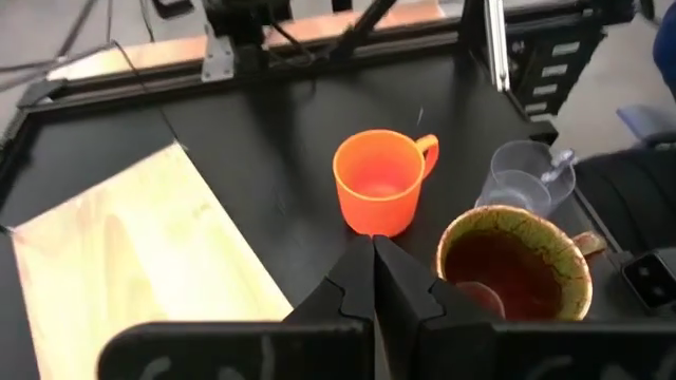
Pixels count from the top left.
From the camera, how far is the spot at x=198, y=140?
524 millimeters

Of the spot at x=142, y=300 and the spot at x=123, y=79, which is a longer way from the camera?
the spot at x=123, y=79

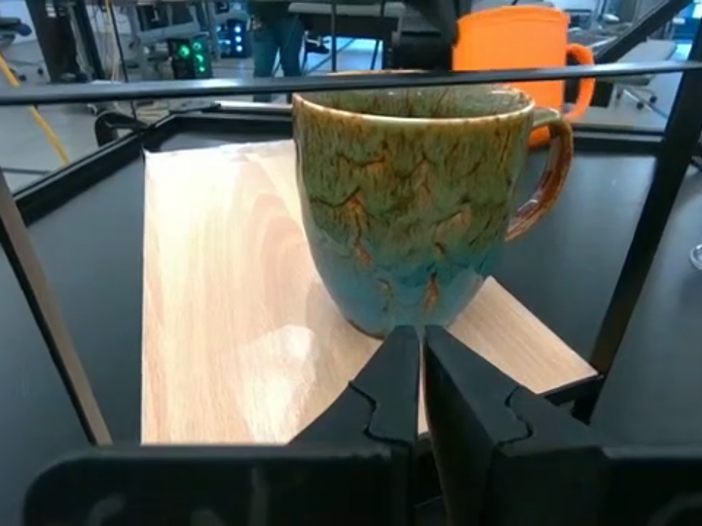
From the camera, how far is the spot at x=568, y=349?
231 millimeters

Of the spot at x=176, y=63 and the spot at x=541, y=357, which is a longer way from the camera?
the spot at x=176, y=63

